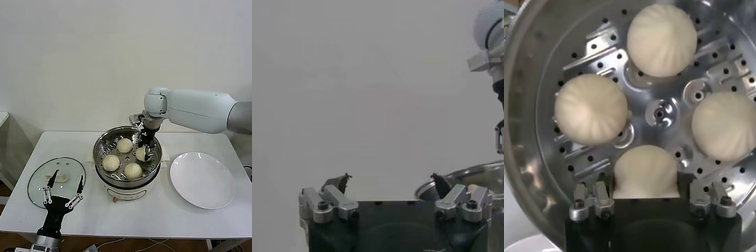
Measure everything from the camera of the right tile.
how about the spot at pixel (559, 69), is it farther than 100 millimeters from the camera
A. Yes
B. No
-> A
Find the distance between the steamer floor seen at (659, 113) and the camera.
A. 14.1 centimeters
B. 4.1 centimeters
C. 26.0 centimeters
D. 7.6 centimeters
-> C
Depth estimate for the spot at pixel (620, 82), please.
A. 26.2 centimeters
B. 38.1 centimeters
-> A
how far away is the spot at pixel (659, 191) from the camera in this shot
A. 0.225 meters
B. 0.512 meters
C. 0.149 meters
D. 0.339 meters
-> A
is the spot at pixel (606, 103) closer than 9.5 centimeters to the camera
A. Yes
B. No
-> B
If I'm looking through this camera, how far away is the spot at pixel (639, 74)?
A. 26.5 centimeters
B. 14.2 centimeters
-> A
